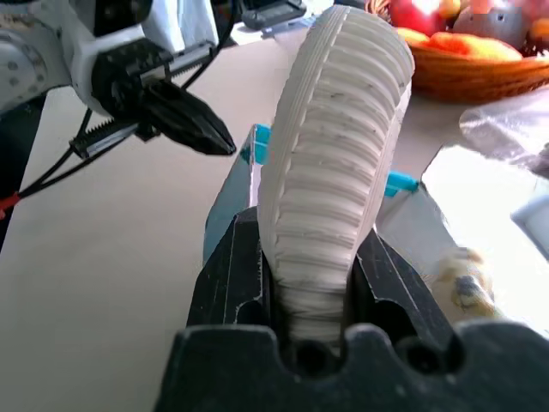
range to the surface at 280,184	62 mm.
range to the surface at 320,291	63 mm.
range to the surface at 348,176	63 mm.
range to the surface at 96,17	196 mm.
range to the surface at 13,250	332 mm.
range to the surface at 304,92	63 mm.
